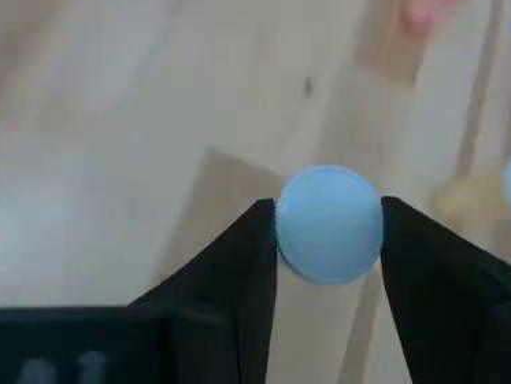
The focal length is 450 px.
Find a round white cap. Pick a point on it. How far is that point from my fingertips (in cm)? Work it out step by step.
Where the fingertips would meet: at (326, 219), depth ≈ 11.0 cm
Round white cap: at (328, 210), depth ≈ 10.3 cm
Forward = object depth - fingertip depth = 10.3 - 11.0 = -0.7 cm
Right of the fingertips ≈ 0.0 cm
Down from the fingertips ≈ -0.3 cm
Straight-line distance = √(forward² + right² + down²) = √((-0.7)² + 0.0² + (-0.3)²) = 0.8 cm
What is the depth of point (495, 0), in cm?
28.4
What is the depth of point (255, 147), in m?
0.217
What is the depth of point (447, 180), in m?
0.239
